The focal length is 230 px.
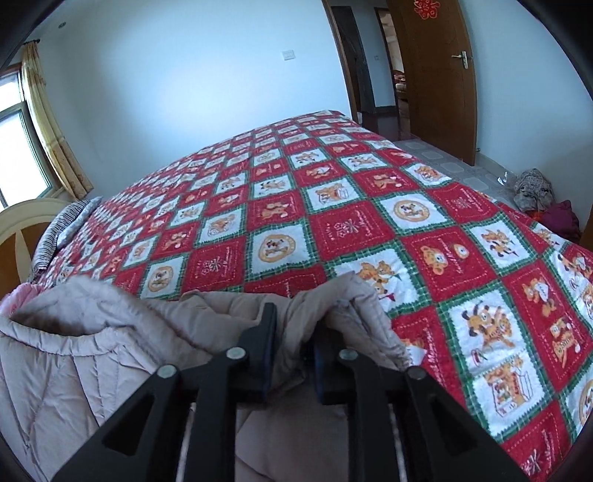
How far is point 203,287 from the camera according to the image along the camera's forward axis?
281 mm

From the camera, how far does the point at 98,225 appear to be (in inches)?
28.71

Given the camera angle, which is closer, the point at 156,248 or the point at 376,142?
the point at 156,248

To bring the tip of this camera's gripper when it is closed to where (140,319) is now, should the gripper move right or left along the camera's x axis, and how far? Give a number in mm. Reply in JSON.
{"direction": "left", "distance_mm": 112}

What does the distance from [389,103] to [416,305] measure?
13.898 feet

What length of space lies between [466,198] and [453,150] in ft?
6.503

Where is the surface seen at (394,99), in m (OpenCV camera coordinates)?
(1.842, -2.683, 2.999)

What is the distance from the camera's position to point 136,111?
1416 millimetres

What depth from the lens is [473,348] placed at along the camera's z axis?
13.5 cm

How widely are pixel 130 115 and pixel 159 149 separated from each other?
0.490m

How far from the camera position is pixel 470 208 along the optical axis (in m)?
0.254

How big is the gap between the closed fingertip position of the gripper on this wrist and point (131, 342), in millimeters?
130

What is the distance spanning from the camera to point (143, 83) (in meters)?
1.266

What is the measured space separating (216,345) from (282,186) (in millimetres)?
357

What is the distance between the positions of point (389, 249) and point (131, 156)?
2.383 meters

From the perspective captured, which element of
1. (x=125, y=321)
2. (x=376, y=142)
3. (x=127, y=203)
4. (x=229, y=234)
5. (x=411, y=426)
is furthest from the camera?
(x=127, y=203)

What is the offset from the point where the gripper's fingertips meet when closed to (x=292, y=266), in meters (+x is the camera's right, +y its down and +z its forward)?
(0.002, -0.020, 0.137)

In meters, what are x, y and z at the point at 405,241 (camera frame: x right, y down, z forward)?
(0.137, -0.014, 0.244)

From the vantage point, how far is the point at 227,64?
135.9 cm

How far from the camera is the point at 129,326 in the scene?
0.469ft

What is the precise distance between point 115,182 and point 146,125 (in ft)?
2.371

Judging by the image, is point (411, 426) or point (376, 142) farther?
point (376, 142)

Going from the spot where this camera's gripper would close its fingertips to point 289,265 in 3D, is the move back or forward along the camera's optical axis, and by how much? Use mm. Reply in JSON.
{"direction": "forward", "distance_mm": 141}

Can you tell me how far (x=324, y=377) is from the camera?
0.068m

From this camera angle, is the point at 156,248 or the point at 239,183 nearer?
the point at 156,248

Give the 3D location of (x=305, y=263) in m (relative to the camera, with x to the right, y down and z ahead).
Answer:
(0.018, 0.013, 0.264)

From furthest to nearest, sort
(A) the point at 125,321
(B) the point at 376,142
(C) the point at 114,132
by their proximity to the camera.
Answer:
(C) the point at 114,132
(B) the point at 376,142
(A) the point at 125,321
